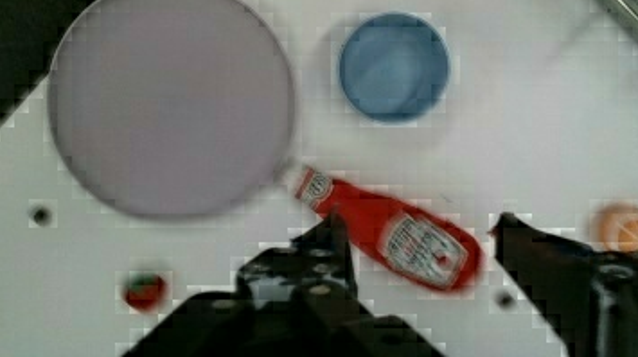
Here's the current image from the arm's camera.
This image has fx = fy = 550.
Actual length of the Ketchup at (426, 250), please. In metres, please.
0.208 m
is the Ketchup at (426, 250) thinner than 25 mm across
no
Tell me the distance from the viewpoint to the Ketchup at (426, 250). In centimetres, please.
51.9 cm
